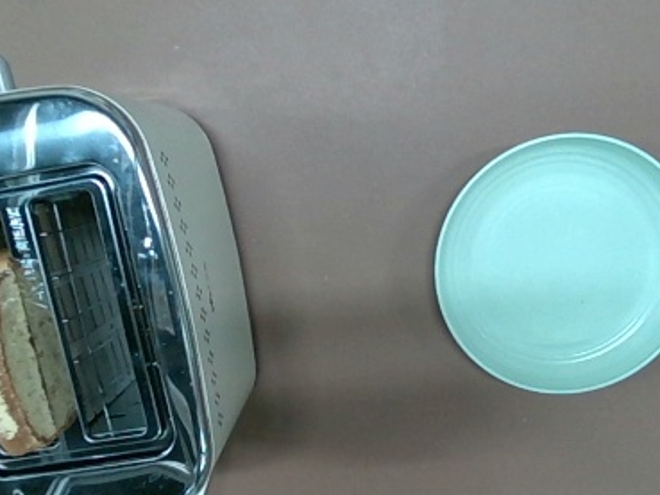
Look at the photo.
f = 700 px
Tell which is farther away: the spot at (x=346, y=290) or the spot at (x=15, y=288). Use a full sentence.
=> In terms of distance to the camera, between the spot at (x=346, y=290) and the spot at (x=15, y=288) the larger belongs to the spot at (x=346, y=290).
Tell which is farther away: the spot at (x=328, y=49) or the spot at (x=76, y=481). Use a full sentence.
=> In terms of distance to the camera, between the spot at (x=328, y=49) and the spot at (x=76, y=481) the larger belongs to the spot at (x=328, y=49).
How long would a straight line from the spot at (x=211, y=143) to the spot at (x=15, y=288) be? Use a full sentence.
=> The Euclidean distance from the spot at (x=211, y=143) to the spot at (x=15, y=288) measures 8.4 in.
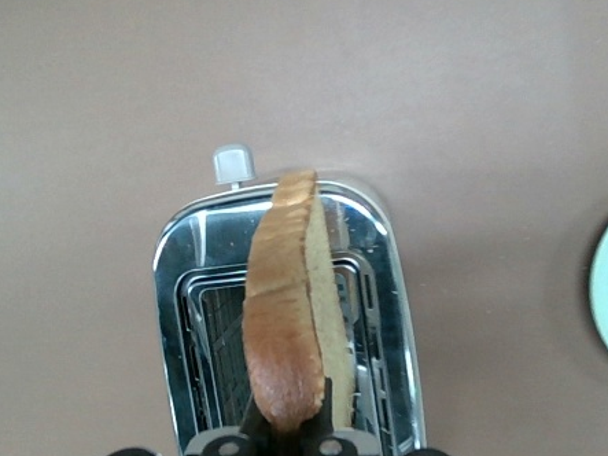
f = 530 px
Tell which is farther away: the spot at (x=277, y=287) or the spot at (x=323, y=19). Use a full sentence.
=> In terms of distance to the camera, between the spot at (x=277, y=287) and the spot at (x=323, y=19) the larger belongs to the spot at (x=323, y=19).
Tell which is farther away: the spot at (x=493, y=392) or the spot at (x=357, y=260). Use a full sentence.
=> In terms of distance to the camera, between the spot at (x=493, y=392) and the spot at (x=357, y=260) the larger belongs to the spot at (x=493, y=392).
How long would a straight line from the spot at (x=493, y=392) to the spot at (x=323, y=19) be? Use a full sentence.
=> The Euclidean distance from the spot at (x=493, y=392) to the spot at (x=323, y=19) measures 14.7 in.
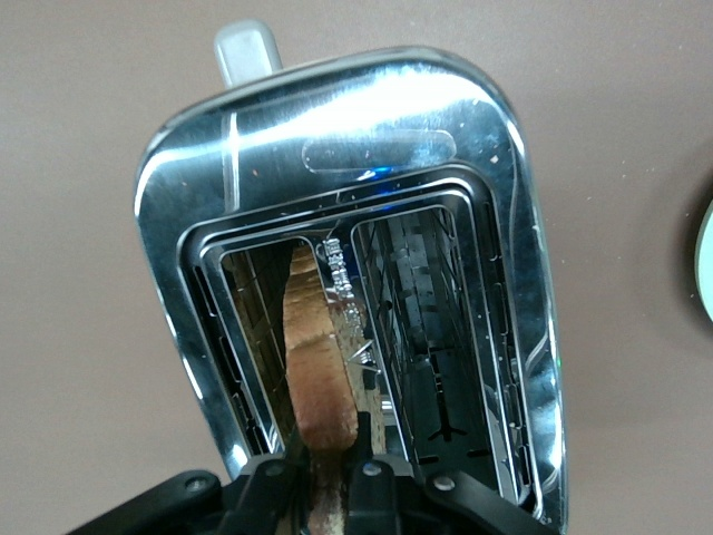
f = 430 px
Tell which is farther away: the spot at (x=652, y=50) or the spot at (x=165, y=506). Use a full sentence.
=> In terms of distance to the camera, between the spot at (x=652, y=50) and the spot at (x=165, y=506) the larger belongs to the spot at (x=652, y=50).
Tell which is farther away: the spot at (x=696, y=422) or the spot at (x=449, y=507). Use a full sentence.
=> In terms of distance to the camera, between the spot at (x=696, y=422) and the spot at (x=449, y=507) the larger belongs to the spot at (x=696, y=422).
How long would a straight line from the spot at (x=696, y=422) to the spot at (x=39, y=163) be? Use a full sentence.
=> The Euclidean distance from the spot at (x=696, y=422) to the spot at (x=39, y=163) measures 23.2 in.
